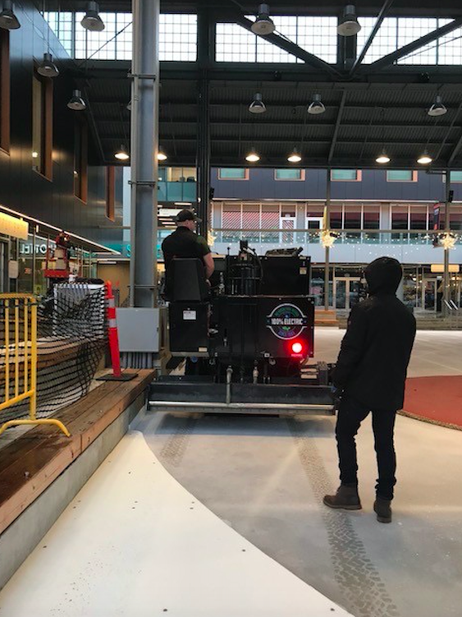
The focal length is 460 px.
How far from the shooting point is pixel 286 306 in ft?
15.4

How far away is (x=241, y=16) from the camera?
13.0m

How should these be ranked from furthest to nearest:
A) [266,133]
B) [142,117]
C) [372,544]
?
[266,133] → [142,117] → [372,544]

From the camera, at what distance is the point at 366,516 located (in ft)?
9.39

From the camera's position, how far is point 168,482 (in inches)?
130

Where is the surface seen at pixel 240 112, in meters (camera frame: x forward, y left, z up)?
(15.02, -0.29, 6.33)

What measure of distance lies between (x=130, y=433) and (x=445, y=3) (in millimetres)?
14031

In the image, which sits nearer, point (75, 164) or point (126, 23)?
point (126, 23)

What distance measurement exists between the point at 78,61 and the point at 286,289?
1237cm

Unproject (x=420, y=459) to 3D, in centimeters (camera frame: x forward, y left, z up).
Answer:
(393, -161, -128)

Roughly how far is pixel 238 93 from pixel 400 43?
4.80 meters

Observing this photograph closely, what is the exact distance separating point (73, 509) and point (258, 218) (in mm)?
28648

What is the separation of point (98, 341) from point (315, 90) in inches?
443

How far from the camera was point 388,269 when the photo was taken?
287 cm

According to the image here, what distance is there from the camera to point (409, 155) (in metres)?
17.1

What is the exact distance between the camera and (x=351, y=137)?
16.3 metres

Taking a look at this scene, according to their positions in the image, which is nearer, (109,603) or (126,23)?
(109,603)

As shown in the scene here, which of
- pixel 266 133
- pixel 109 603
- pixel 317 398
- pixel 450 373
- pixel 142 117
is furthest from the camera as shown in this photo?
pixel 266 133

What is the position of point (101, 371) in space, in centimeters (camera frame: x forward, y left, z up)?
(716, 200, -98)

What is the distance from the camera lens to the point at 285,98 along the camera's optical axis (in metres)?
14.4

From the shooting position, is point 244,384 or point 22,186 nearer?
point 244,384

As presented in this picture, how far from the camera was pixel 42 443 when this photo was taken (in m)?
2.98

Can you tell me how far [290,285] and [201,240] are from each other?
126 cm
